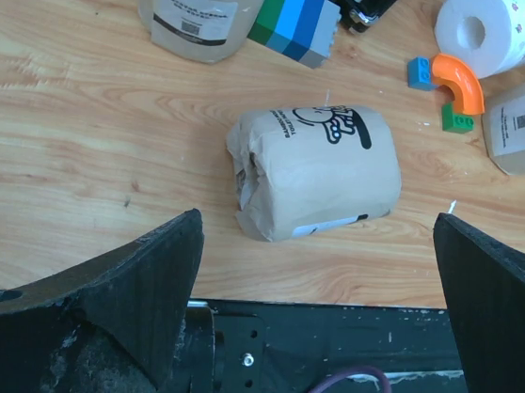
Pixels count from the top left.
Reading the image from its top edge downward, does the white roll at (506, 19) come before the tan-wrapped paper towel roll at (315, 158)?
Yes

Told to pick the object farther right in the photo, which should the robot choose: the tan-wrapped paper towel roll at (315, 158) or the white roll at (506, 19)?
The white roll

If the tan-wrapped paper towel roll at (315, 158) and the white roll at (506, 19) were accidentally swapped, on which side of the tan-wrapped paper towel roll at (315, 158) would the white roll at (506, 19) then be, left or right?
Left

